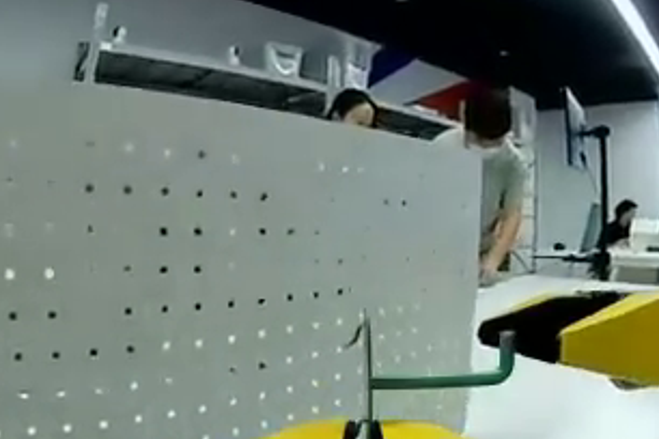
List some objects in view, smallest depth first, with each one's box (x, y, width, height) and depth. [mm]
1. black monitor: [562, 88, 26, 84], 1943 mm
2. metal shelf: [95, 43, 232, 73], 2168 mm

